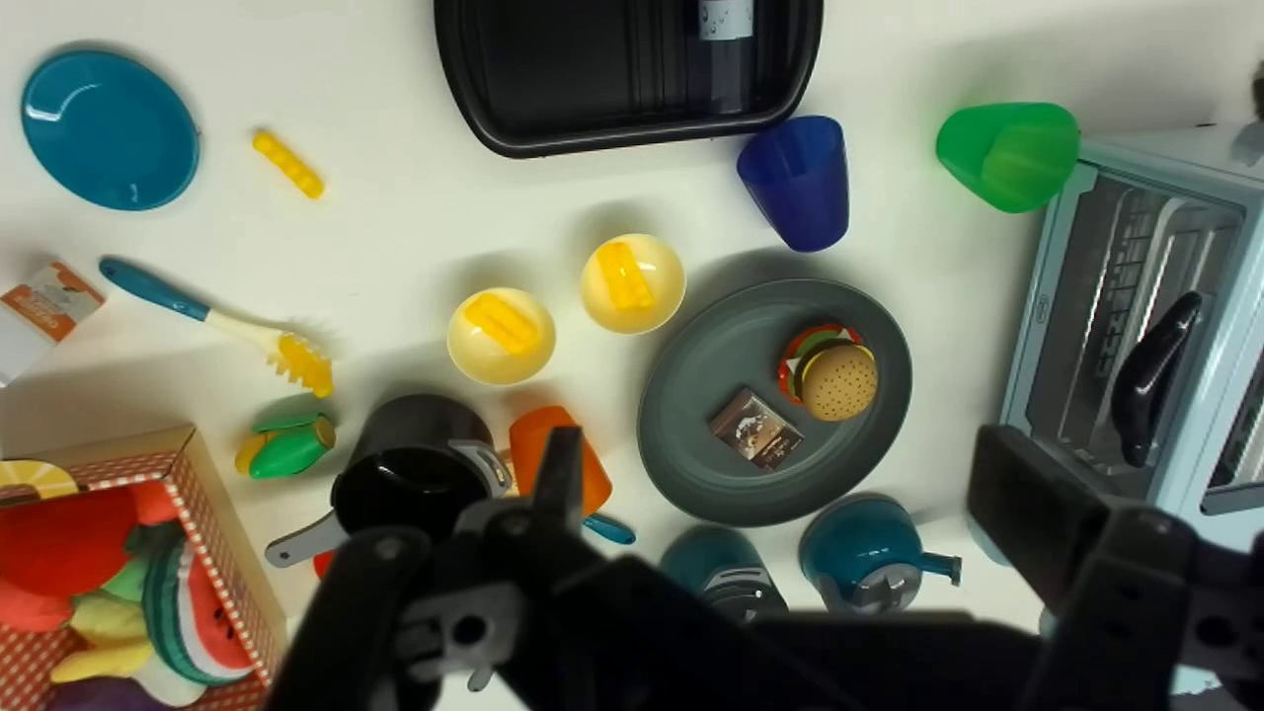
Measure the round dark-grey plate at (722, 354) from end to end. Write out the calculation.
Physical span ≈ 25.1 cm
Opposite edges: (644, 466), (902, 337)
Span in pixels = √((902 - 644)² + (466 - 337)²) = 288 px
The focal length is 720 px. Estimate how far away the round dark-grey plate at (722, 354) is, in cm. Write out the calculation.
Distance = focal length × physical span / span in pixels = 720 × 25.1 / 288 = 62.8 cm
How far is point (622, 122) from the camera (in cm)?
51.0
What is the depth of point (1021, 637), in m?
0.094
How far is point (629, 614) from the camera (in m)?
0.088
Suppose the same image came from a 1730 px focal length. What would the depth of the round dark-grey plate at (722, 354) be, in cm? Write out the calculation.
Distance = focal length × physical span / span in pixels = 1730 × 25.1 / 288 = 150.8 cm
